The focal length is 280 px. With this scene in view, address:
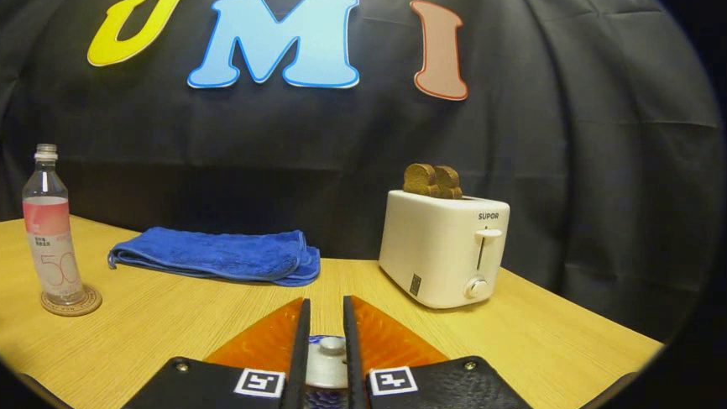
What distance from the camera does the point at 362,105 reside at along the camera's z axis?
48.7cm

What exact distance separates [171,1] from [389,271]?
858 millimetres

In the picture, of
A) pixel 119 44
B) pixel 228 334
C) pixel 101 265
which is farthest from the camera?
pixel 119 44

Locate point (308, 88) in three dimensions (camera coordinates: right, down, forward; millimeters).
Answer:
(-99, -248, 457)

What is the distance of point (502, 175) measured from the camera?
1.892 feet

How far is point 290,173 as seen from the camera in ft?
1.578

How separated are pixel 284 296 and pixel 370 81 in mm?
462

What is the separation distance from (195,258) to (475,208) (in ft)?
1.357

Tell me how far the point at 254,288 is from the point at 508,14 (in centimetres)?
99.8

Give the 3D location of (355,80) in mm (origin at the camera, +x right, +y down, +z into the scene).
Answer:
(-9, -274, 474)

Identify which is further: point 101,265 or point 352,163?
point 352,163

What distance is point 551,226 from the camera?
51.6 cm

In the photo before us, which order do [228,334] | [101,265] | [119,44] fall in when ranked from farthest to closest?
[119,44] → [101,265] → [228,334]

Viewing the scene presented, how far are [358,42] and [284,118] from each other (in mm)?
249

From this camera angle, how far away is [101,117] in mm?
356

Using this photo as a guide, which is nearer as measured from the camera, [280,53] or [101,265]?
[101,265]

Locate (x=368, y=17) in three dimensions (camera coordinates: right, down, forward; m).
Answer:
(0.029, -0.470, 0.465)

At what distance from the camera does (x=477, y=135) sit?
0.563 meters

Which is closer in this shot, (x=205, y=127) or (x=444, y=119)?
(x=205, y=127)

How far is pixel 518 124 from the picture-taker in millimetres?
556

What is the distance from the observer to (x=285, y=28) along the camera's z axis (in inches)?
16.76

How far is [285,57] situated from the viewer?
17.13 inches

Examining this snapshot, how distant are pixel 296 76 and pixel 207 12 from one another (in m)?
0.312
